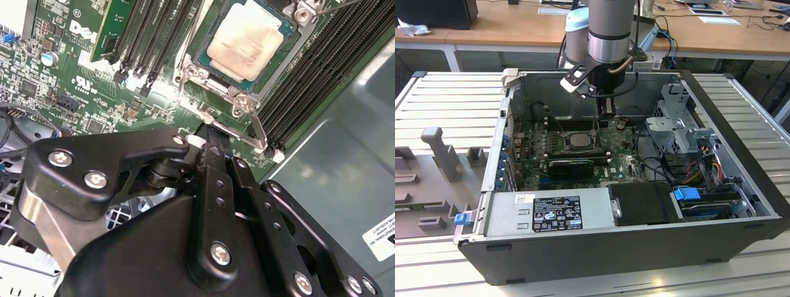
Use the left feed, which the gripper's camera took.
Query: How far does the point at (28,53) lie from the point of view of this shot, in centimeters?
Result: 18.1 centimeters
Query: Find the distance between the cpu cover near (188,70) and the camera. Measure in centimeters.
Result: 18.3 centimeters
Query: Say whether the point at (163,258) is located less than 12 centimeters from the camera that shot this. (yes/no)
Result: Yes
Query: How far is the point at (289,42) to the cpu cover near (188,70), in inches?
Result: 2.9 inches
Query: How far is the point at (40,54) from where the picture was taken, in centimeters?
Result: 18.2 centimeters
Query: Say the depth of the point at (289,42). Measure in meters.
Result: 0.173 meters
